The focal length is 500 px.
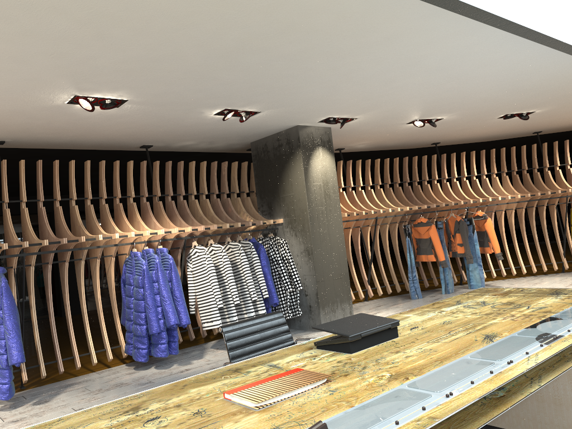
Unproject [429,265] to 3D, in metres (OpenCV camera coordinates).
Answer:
(2.67, 1.10, 9.20)

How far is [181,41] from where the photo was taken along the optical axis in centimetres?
353

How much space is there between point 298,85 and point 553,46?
87.6 inches

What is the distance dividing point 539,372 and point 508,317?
27.6 inches

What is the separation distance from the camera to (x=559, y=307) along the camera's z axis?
2751 mm

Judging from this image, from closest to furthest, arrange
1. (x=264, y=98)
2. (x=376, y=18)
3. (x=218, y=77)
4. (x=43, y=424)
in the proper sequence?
(x=43, y=424) → (x=376, y=18) → (x=218, y=77) → (x=264, y=98)

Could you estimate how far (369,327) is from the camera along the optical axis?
238 cm

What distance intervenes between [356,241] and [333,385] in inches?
279

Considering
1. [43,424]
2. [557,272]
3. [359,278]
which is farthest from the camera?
[359,278]

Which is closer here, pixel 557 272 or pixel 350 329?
pixel 350 329

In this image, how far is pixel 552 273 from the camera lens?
31.6 ft

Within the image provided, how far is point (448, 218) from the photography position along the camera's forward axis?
8840 mm

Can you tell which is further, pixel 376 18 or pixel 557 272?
pixel 557 272

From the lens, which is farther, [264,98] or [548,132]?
[548,132]

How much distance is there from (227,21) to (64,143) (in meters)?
3.81

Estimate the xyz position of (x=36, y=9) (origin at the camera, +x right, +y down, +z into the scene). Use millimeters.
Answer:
(-1436, -1133, 2851)

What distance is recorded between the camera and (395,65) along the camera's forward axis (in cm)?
462

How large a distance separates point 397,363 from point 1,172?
522 cm

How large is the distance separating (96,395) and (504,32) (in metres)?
4.92

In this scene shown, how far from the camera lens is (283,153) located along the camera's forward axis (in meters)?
6.96

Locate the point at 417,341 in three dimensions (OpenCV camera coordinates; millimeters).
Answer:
(625, 644, 2353)

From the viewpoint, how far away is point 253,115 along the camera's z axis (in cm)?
591

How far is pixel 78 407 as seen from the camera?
4443mm
